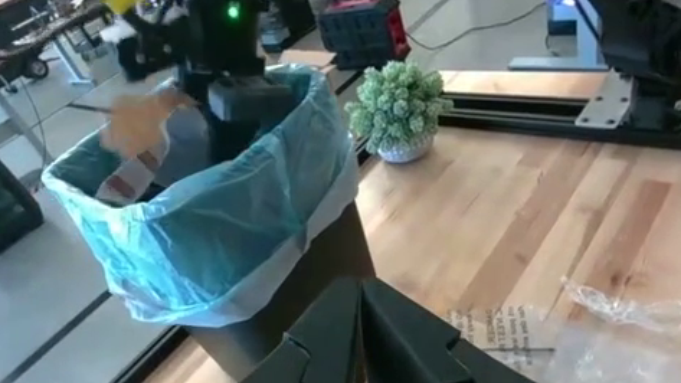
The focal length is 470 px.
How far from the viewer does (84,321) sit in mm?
1925

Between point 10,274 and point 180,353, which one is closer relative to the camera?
point 180,353

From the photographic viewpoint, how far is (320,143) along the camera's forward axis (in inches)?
13.03

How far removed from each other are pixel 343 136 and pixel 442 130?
0.468m

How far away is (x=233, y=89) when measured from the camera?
304mm

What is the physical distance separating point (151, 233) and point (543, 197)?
19.08 inches

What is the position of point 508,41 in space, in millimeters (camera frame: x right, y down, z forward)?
(894, -800, 2599)

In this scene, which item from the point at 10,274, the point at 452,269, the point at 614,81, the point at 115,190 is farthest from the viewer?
the point at 10,274

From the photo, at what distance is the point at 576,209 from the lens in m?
0.562

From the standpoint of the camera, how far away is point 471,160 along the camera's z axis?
2.294ft

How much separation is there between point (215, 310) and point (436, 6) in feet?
11.346

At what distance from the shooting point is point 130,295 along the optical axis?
0.329m

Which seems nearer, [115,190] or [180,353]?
[115,190]

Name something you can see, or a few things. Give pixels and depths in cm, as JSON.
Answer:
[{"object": "bag", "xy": [208, 238], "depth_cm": 28.5}]

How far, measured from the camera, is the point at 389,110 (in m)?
0.661

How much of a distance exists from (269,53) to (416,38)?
50.88 inches

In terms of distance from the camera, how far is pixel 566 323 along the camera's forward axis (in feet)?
1.473

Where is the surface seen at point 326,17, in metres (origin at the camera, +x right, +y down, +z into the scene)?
(-0.092, -1.032, 2.847)
